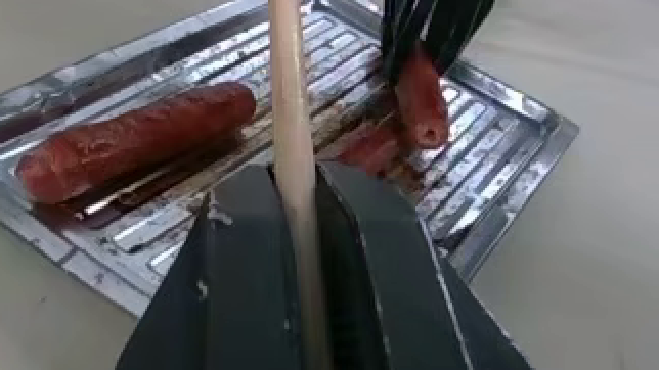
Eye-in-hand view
**Assuming the camera doesn't move, which way should the silver tray at pixel 119,236 be pushed sideways so it sits in the horizontal centre of the image?**
Right.

**Hey, how would you shift the red-brown sausage at pixel 93,154 so it ends up where the silver tray at pixel 119,236 is? Use the camera's left/right, up/down and forward/back. Give it in centimeters.**
Right: 1 centimeter, down: 2 centimeters, back: 1 centimeter.

**Quick check: is the red-brown sausage less than 3 centimeters wide? (yes/no)**
Yes.

